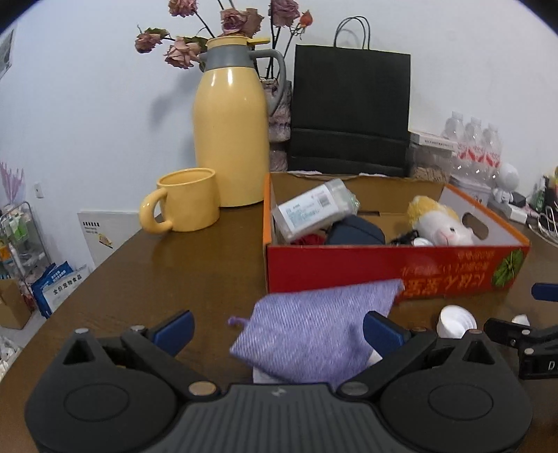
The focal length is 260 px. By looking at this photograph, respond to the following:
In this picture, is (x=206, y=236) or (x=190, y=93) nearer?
(x=206, y=236)

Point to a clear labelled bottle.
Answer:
(314, 209)

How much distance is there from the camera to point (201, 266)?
11.90 inches

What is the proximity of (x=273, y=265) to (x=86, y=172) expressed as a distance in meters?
1.037

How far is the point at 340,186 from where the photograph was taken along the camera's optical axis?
0.266 metres

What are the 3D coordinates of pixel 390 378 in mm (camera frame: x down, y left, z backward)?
(37, -32, -63)

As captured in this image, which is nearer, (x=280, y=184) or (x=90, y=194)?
(x=280, y=184)

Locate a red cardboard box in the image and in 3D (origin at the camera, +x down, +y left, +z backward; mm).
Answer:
(384, 272), at (18, -90, -211)

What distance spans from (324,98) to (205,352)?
51.8 cm

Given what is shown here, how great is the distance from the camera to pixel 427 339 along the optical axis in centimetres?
8.3

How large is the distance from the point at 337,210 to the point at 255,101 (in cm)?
25.8

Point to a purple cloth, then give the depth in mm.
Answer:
(314, 335), 169 mm

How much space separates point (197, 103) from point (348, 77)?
12.40 inches

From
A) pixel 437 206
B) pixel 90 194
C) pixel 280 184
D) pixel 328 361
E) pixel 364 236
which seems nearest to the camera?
pixel 328 361

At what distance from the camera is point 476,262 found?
0.211 metres

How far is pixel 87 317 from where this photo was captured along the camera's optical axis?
21.6 cm

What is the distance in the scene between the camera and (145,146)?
71.1 centimetres

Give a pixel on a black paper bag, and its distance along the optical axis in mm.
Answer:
(352,112), 476 mm

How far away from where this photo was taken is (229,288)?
26.8 centimetres

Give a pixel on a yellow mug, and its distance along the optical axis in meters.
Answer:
[188,199], 0.350 meters

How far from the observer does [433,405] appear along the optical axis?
47 millimetres

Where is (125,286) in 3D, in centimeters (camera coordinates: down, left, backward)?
(4.1, 18.2, -26.5)

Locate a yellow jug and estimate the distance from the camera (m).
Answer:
[230,139], 0.392 m
